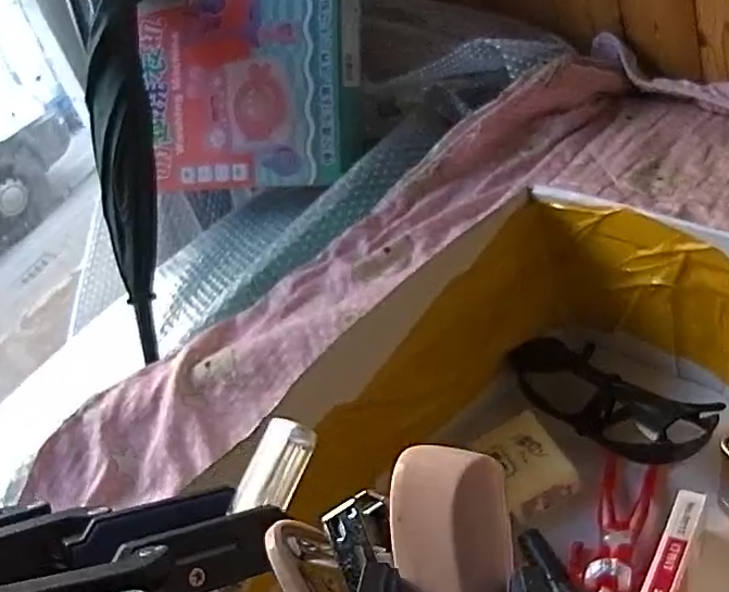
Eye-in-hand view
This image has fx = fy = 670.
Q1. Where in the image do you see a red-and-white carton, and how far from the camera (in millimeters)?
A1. (674,567), 254 mm

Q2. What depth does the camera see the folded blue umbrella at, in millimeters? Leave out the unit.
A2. not found

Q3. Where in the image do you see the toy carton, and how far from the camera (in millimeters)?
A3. (250,8), 720 mm

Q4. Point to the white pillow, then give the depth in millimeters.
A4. can't see any white pillow

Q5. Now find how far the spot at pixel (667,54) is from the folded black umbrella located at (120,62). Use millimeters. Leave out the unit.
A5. 597

